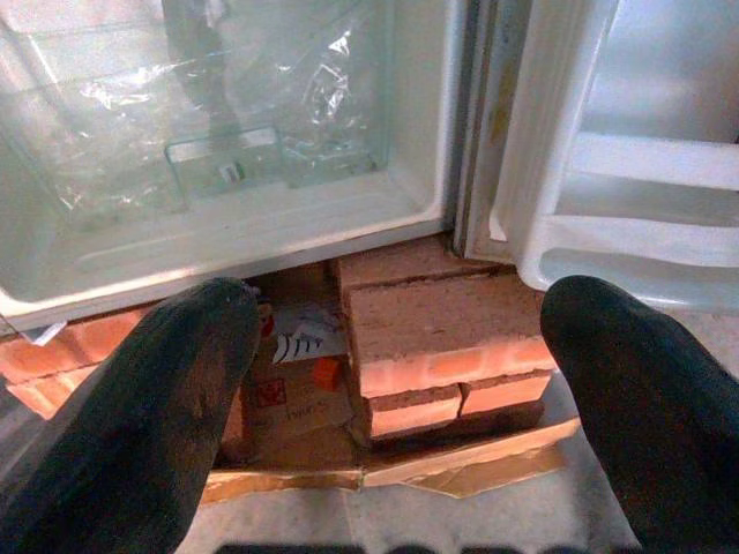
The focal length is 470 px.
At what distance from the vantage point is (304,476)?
1.616 feet

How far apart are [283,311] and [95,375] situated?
650 millimetres

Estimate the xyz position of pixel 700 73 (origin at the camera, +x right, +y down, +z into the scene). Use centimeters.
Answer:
(20.4, -12.7, 29.2)

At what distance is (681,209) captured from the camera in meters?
0.276

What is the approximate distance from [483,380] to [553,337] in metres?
0.384

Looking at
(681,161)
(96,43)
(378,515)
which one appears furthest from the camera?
(378,515)

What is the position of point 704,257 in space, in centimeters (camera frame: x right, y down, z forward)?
(20.2, -1.2, 28.6)

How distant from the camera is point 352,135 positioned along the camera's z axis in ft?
1.592

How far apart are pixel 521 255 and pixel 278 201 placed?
0.838 feet

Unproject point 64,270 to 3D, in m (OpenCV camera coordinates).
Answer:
(-0.279, -0.006, 0.424)

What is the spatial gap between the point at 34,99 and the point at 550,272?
0.450 metres

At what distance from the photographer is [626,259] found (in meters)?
0.302

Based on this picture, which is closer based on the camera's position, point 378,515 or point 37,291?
point 37,291

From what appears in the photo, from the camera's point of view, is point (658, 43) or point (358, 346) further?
point (358, 346)

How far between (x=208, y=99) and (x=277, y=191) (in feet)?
0.354

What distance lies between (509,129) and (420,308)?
0.180 metres

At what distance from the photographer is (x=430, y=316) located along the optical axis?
0.439 metres

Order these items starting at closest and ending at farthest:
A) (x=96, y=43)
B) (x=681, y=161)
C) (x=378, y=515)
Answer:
(x=681, y=161)
(x=96, y=43)
(x=378, y=515)

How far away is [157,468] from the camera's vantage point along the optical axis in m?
0.062

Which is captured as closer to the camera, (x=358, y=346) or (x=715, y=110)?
(x=715, y=110)

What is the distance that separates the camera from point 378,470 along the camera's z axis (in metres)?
0.475

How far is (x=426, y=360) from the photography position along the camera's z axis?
0.421 meters

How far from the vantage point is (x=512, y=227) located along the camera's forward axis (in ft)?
1.167
